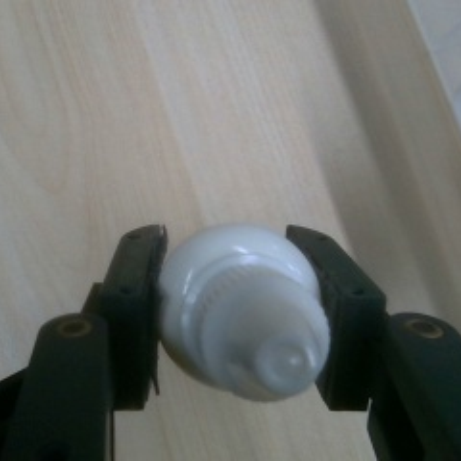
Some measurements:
[request] Would you mind estimating how wide the small white bottle @ (242, 317) is?
[reply] 3.0 cm
